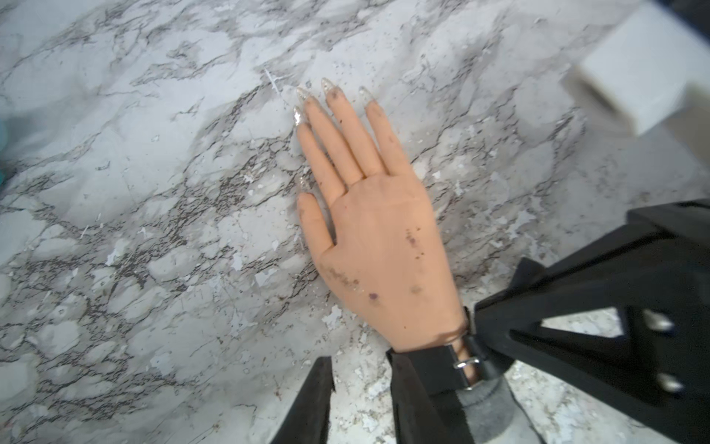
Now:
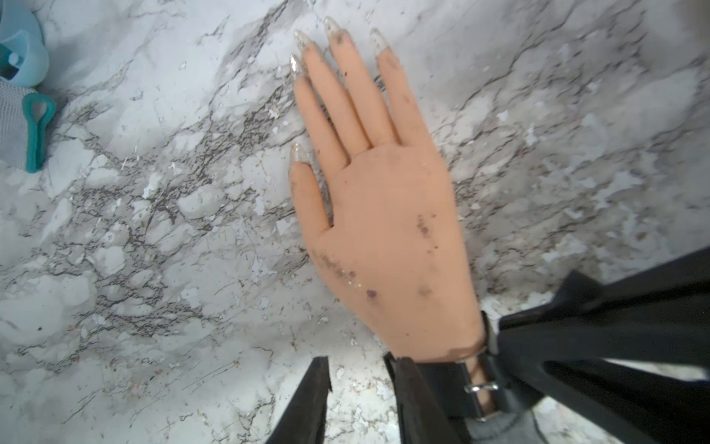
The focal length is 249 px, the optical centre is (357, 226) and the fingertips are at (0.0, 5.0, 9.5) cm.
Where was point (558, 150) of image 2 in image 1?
[478, 198]
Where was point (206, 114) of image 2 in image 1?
[180, 181]
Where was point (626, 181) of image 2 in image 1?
[525, 217]
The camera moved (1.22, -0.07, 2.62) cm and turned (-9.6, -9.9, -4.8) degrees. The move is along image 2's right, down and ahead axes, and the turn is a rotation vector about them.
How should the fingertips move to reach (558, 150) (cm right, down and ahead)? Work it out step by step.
In image 1: (478, 198)
Lens distortion: small, but non-square pixels can throw off triangulation
Depth by eye: about 14.7 cm
Right of the camera: about 11.8 cm
Down from the camera: about -4.2 cm
From the fingertips = (right, down, depth) - fingertips = (11.8, -4.2, 14.7) - (0.0, 5.0, 9.5) = (11.8, -9.2, 5.2) cm
Between the fingers? no
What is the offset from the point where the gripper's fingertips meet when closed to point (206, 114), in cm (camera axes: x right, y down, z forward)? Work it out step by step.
In image 1: (180, 181)
Lens distortion: small
With the camera's turn undone = (180, 181) rotated by (9.6, 9.9, 4.8) degrees = (237, 130)
Disparity in x = 237 - 206 = 31 px
Pixels from centre = 237 - 357 = -120 px
Depth = (focal length * move right - pixels from centre * move ahead) / disparity = (249 * 1.22 - (-120) * 2.62) / 31 = (303.78 - (-314.4)) / 31 = 618.18 / 31 = 19.9 cm
Right of the camera: about -12.1 cm
Down from the camera: about -8.4 cm
From the fingertips = (right, down, depth) - fingertips = (-12.1, -8.4, 19.9) - (0.0, 5.0, 9.5) = (-12.1, -13.4, 10.4) cm
Between the fingers? no
